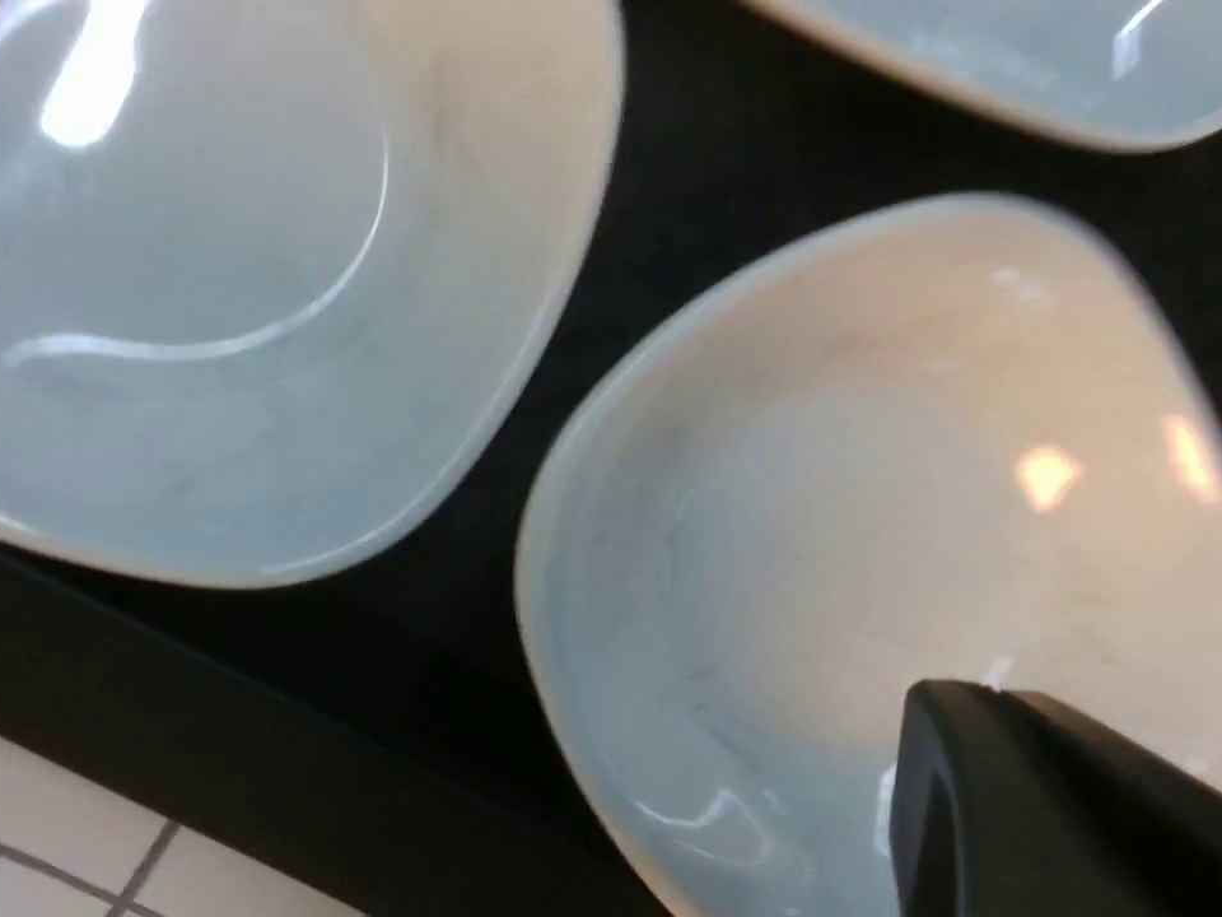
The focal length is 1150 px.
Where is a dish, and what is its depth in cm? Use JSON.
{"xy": [887, 488], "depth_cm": 20.9}
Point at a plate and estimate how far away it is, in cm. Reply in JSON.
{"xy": [1119, 74], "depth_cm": 20.3}
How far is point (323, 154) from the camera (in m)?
0.184
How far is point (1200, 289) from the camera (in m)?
0.224
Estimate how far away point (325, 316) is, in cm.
18.6
